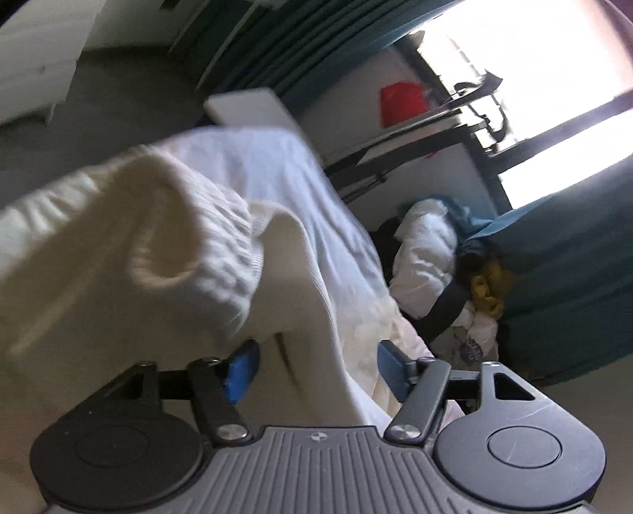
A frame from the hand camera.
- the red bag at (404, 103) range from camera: 38.2 inches
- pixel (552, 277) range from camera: 49.0 inches
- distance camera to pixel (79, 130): 29.7 inches
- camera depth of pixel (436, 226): 42.1 inches
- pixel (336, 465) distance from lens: 2.0 inches
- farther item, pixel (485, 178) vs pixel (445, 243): pixel (485, 178)
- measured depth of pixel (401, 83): 37.7 inches
